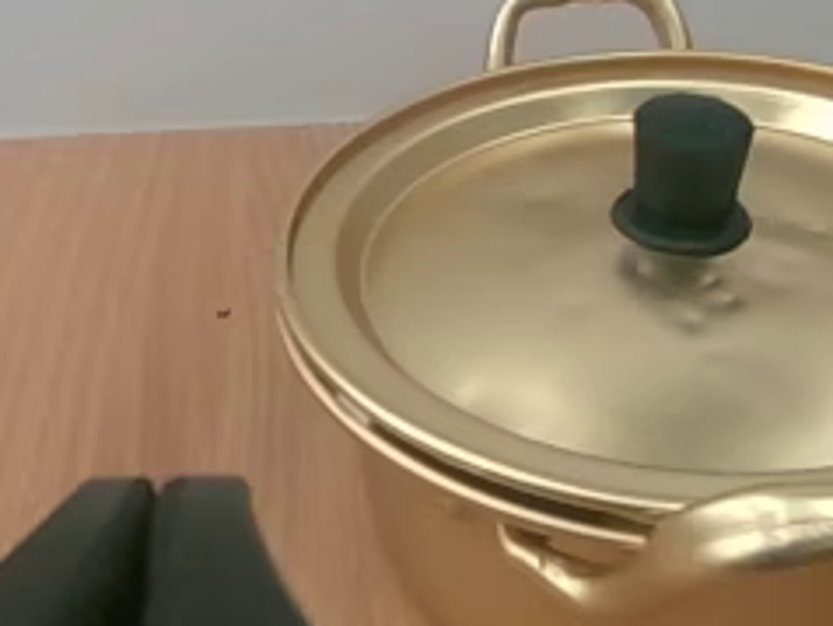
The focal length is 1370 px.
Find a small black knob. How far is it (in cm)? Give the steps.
Pixel: (694, 138)
Opposite edges: (677, 254), (697, 95)
Size in the image = √((697 − 677)² + (254 − 95)²) = 160 px
Physical size ≈ 3.3 cm
Depth = focal length × physical size / size in the image = 1370 × 3.3 / 160 = 28.3 cm
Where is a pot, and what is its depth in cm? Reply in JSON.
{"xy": [701, 347], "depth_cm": 25.3}
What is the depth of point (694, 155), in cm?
26.4
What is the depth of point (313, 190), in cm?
31.2
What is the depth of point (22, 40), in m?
0.479
